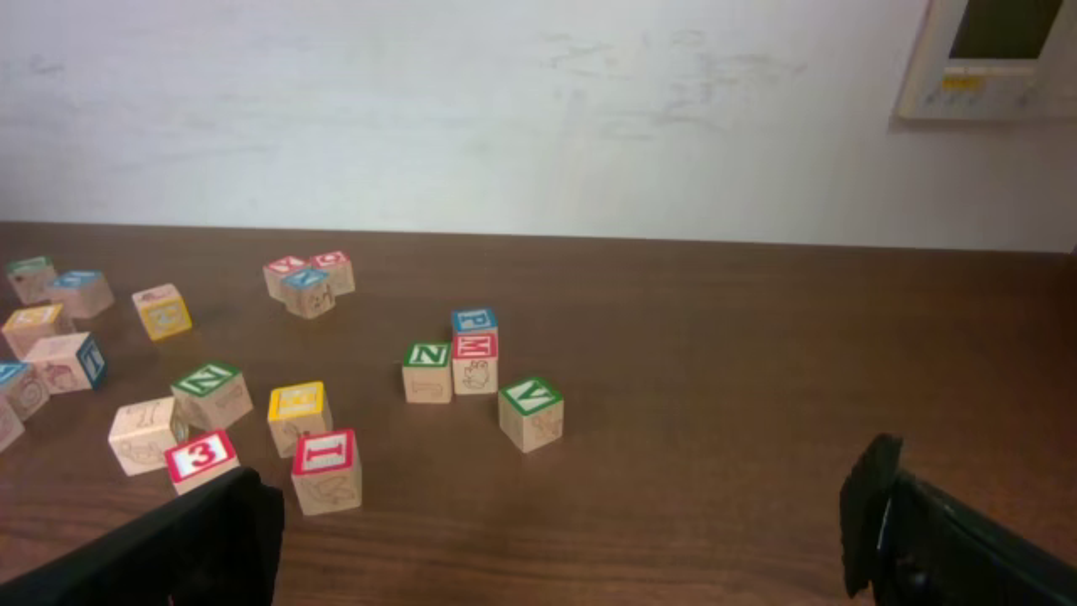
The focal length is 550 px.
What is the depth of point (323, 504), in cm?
29.0
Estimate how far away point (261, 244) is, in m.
0.599
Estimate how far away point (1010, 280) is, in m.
0.544
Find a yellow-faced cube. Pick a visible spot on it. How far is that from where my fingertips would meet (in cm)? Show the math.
Where the fingertips would meet: at (532, 502), depth ≈ 9.5 cm
Yellow-faced cube: at (300, 418), depth ≈ 31.7 cm
Ahead = object depth - fingertip depth = 31.7 - 9.5 = 22.2 cm
Right of the fingertips ≈ -13.6 cm
Down from the fingertips ≈ 3.3 cm
Straight-line distance = sqrt(ahead^2 + right^2 + down^2) = sqrt(22.2^2 + (-13.6)^2 + 3.3^2) = 26.2 cm
